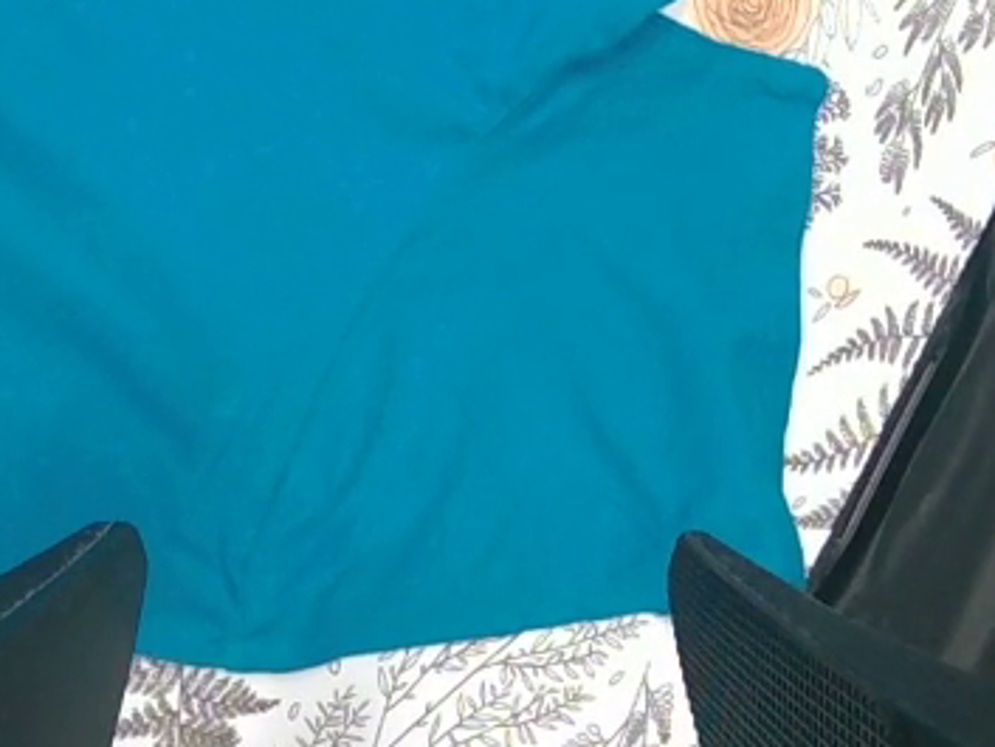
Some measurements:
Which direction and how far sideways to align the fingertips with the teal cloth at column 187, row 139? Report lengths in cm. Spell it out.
five centimetres to the left
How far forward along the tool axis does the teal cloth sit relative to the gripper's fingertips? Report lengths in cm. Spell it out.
fifteen centimetres
